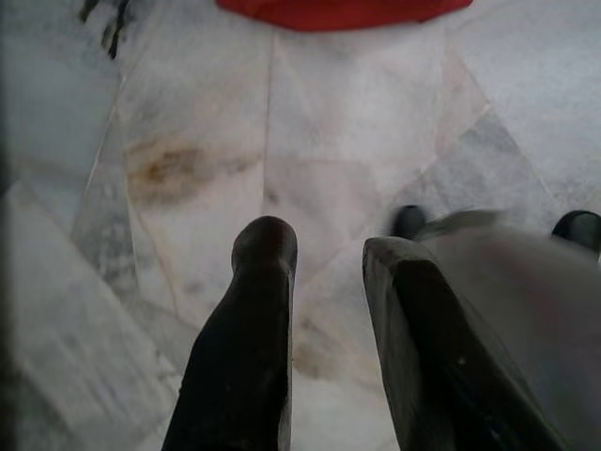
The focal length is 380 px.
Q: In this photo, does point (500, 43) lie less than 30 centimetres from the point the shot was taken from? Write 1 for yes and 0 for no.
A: 0
